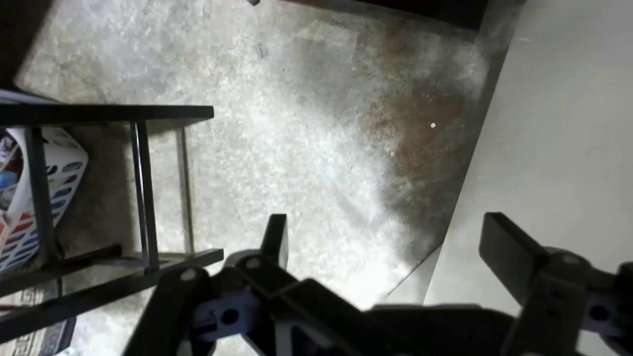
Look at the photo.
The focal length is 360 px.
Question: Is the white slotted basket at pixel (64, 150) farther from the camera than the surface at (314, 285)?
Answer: Yes

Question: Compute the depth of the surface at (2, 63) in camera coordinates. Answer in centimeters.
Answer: It's about 117.0 centimeters away.

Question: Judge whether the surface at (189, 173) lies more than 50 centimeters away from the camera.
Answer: Yes

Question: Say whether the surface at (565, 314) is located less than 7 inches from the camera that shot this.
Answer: Yes

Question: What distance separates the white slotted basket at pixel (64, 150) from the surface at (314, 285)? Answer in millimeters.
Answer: Roughly 1183 millimeters.

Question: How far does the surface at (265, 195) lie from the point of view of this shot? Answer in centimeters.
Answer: Approximately 102.4 centimeters.

